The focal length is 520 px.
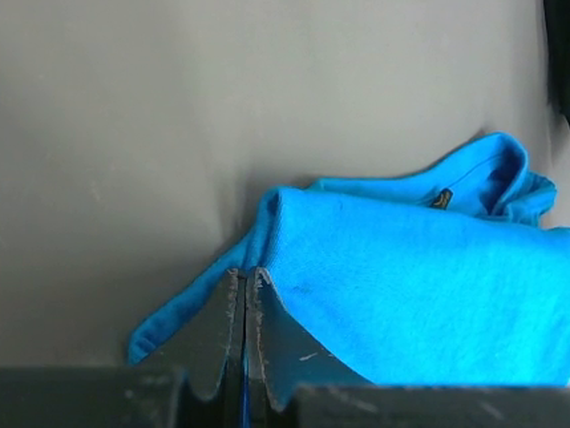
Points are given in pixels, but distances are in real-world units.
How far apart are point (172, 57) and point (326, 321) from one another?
92mm

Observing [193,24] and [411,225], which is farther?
[411,225]

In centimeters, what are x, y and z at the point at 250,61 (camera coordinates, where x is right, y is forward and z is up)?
(-1.0, 14.8, 4.4)

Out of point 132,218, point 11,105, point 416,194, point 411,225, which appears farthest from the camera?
point 416,194

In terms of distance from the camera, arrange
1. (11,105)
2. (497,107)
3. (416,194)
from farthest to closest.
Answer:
(497,107), (416,194), (11,105)

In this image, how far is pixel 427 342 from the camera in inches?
8.06

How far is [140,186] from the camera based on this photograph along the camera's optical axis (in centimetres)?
12.5

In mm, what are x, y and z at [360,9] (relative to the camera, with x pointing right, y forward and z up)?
(26, 184, 72)

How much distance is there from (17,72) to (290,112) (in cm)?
8.4

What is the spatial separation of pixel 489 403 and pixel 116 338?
4.27 inches

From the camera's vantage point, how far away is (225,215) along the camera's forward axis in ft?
0.485

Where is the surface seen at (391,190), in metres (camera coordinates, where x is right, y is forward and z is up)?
(0.041, 0.207, 0.009)

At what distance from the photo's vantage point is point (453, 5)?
0.234 metres

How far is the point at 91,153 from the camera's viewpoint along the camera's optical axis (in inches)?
4.53

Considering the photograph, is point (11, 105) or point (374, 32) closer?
point (11, 105)

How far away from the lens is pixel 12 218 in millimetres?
103

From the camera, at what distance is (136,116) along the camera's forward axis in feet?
0.402

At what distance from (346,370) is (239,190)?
0.079 metres

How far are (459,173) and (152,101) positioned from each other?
6.64 inches

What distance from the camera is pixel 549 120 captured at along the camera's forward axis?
1.147 ft

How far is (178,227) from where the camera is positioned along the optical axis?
0.136 metres

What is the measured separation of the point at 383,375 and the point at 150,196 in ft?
0.365

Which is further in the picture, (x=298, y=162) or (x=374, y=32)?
(x=374, y=32)
